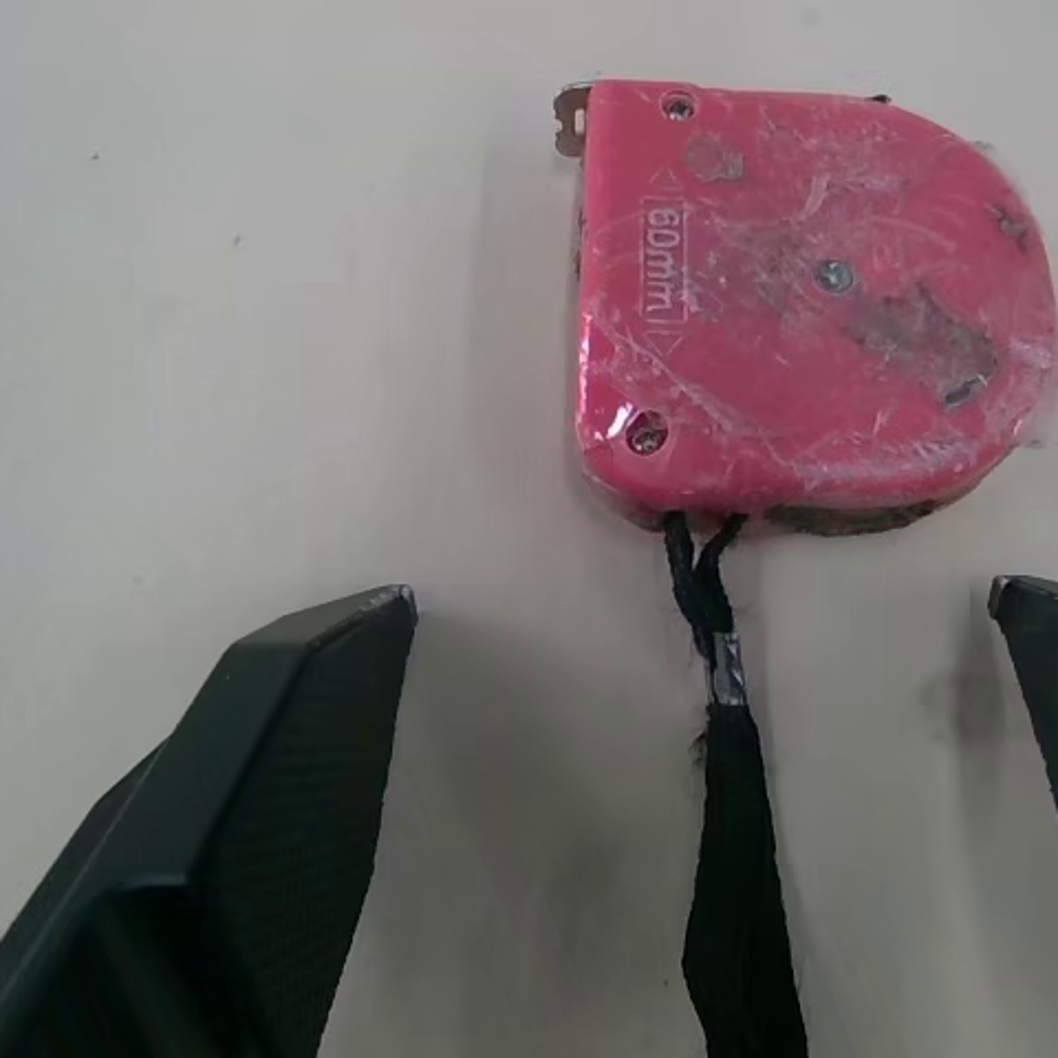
[request] Would a 80 millimetres slot accommodate the pink tape measure near (814, 307) widthwise?
A) Yes
B) No
[reply] A)
